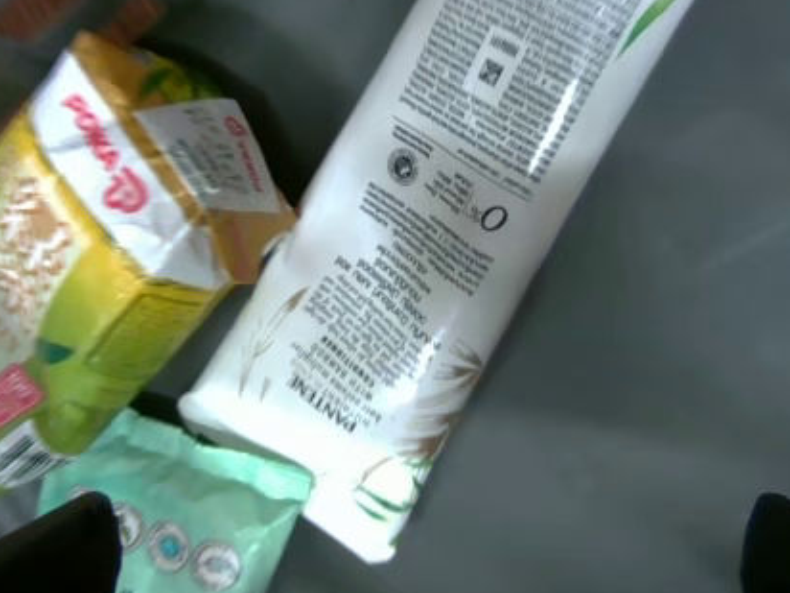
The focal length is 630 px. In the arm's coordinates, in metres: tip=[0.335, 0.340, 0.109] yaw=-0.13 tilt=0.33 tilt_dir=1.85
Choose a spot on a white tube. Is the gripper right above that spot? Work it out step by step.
White tube: pixel (344, 373)
Going straight down, the gripper lands at: (449, 410)
Gap right in the picture ≈ -0.026 m
Gap up in the picture ≈ 0.008 m
Picture right, in the arm's axes = (cos(yaw), sin(yaw)) = (cos(-0.13), sin(-0.13)) = (0.992, -0.130)
Picture up, in the arm's axes = (-sin(yaw), cos(yaw)) = (0.130, 0.992)
Move = gap right × picture right + gap up × picture up = -0.026 × (0.992, -0.130) + 0.008 × (0.130, 0.992) = (-0.025, 0.011) m
New position = tip + move = (0.335, 0.340) + (-0.025, 0.011) = (0.310, 0.351) m
Length of the move = √((-0.025)² + 0.011²) = 0.027 m
Lined up (within 0.02 m)? 0.027 ≥ 0.02, so no
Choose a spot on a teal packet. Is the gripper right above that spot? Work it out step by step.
Teal packet: pixel (208, 499)
Going straight down, the gripper lands at: (449, 410)
Gap right in the picture ≈ -0.070 m
Gap up in the picture ≈ -0.034 m
Picture right, in the arm's axes = (cos(yaw), sin(yaw)) = (cos(-0.13), sin(-0.13)) = (0.992, -0.130)
Picture up, in the arm's axes = (-sin(yaw), cos(yaw)) = (0.130, 0.992)
Move = gap right × picture right + gap up × picture up = -0.070 × (0.992, -0.130) + (-0.034) × (0.130, 0.992) = (-0.074, -0.025) m
New position = tip + move = (0.335, 0.340) + (-0.074, -0.025) = (0.261, 0.315) m
Length of the move = √((-0.074)² + (-0.025)²) = 0.078 m
Lined up (within 0.02 m)? 0.078 ≥ 0.02, so no
